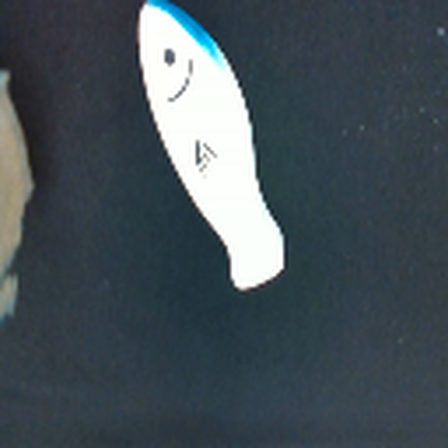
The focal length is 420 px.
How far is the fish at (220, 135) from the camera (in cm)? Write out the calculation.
True size ≈ 3.5 cm
Edge pixels: (169, 156), (250, 124)
Size in the image = √((250 − 169)² + (156 − 124)²) = 87 px
Distance = focal length × true size / size in the image = 420 × 3.5 / 87 = 16.9 cm
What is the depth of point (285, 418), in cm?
26.4
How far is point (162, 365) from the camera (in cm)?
24.6
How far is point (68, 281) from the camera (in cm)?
22.1
